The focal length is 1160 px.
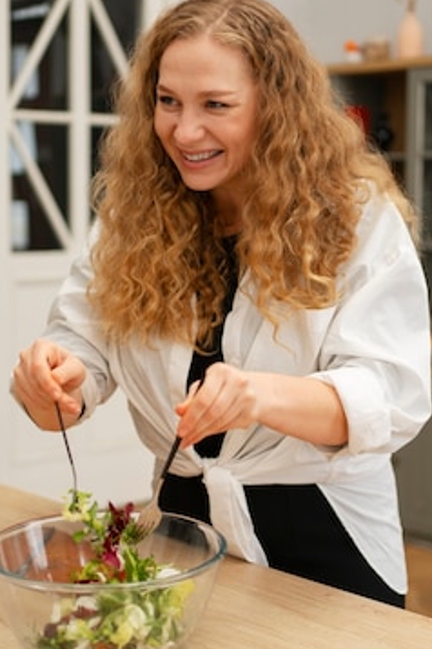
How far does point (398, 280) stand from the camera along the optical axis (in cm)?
173

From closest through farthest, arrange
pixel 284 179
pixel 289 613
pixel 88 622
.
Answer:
pixel 88 622 → pixel 289 613 → pixel 284 179

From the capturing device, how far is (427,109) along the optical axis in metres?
4.69

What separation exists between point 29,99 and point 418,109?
1.61 metres

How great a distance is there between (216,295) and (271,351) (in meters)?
0.16

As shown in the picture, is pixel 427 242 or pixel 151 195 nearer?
pixel 151 195

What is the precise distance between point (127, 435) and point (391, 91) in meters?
1.95

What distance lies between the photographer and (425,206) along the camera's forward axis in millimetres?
4758

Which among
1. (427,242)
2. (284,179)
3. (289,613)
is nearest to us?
(289,613)

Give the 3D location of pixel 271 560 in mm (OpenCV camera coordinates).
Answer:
(89, 378, 1865)

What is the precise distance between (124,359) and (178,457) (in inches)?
8.3

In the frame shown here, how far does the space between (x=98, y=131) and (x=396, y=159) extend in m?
1.30

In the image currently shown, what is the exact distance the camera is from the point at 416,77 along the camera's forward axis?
4.68m

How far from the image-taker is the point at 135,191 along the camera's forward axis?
6.65ft

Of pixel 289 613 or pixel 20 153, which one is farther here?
pixel 20 153

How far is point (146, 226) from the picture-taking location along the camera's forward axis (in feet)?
6.51

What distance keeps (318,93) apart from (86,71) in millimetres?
3217

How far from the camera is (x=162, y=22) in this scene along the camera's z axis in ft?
6.19

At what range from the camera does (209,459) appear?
6.06 feet

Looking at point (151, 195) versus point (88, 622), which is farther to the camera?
point (151, 195)

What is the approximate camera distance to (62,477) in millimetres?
5074

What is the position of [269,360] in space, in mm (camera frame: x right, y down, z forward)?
(84, 57, 1816)

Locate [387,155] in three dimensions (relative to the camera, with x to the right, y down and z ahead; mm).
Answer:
(728, -717, 4926)
